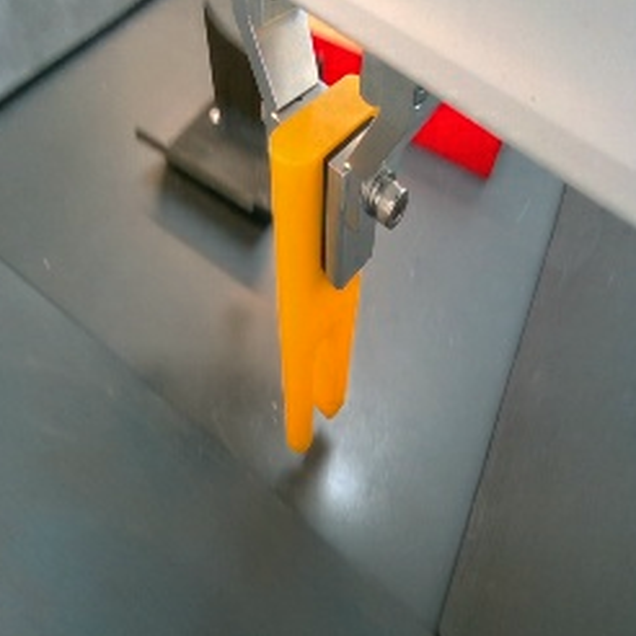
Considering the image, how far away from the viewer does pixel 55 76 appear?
41.6cm

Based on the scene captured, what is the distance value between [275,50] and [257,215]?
0.743 ft

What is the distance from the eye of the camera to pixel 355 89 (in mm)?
133

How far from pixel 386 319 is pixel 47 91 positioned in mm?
388

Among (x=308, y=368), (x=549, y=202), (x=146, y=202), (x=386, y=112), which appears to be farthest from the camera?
(x=549, y=202)

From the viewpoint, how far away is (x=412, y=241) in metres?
0.344

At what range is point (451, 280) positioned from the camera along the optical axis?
329 mm

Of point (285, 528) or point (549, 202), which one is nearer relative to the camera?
point (285, 528)

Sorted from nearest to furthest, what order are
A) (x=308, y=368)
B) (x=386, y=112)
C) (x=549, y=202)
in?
(x=386, y=112) < (x=308, y=368) < (x=549, y=202)

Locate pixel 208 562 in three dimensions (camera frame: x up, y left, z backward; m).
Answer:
(-0.084, 0.051, -0.183)

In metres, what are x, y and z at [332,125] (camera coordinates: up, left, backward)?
(0.045, -0.004, -0.125)

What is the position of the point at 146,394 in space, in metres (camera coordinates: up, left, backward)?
(-0.037, 0.111, -0.256)

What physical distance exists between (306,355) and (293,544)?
0.091 meters

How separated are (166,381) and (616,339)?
0.288 metres

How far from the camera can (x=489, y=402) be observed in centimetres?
28.5

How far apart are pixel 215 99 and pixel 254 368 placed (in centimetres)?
22.9

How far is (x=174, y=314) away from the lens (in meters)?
0.301

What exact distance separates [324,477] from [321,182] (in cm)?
17.0

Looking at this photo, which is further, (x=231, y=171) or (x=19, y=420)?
(x=231, y=171)

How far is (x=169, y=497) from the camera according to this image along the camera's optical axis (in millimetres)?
201

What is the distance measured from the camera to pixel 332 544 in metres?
0.239

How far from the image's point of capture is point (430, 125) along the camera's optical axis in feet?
1.240
